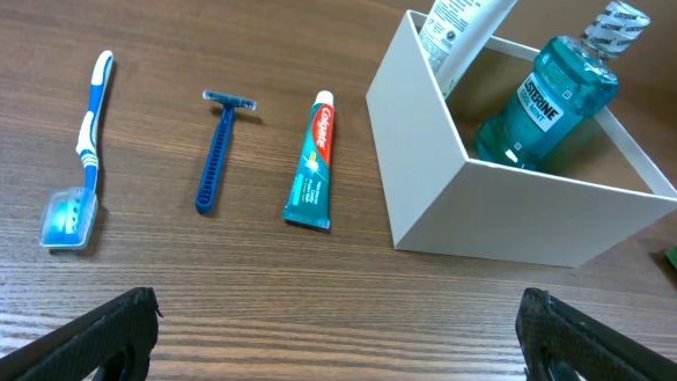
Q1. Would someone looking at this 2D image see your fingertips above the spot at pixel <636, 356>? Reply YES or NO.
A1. YES

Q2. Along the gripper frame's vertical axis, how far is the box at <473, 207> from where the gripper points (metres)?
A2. 0.058 metres down

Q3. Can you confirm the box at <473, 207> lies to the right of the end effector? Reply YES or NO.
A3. YES

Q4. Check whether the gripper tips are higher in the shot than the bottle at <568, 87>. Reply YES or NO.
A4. NO

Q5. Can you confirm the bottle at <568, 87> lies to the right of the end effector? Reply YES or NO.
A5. YES

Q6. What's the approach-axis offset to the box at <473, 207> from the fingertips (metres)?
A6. About 0.143 metres

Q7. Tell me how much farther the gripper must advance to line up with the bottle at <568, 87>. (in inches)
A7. About 9.3 inches

